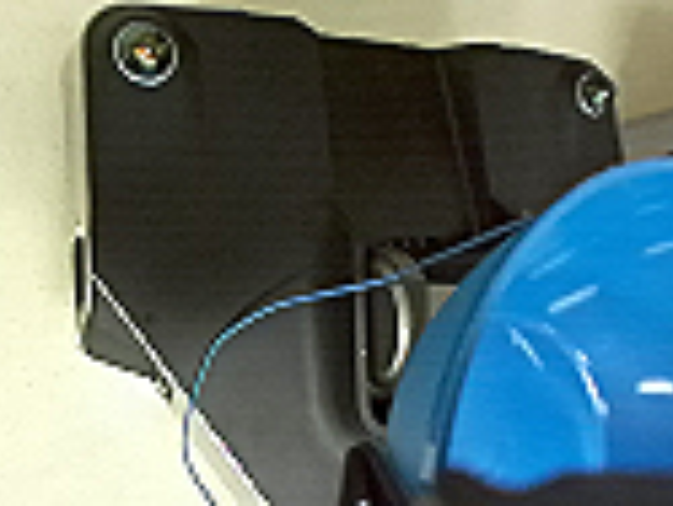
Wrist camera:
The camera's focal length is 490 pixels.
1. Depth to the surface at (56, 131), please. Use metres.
I'd estimate 0.648m.
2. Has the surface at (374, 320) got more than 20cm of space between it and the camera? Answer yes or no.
Yes.
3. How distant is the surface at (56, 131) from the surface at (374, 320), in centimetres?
My estimate is 53.0cm.
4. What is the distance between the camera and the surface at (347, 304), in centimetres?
43.9cm or so.
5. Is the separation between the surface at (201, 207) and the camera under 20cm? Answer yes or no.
No.
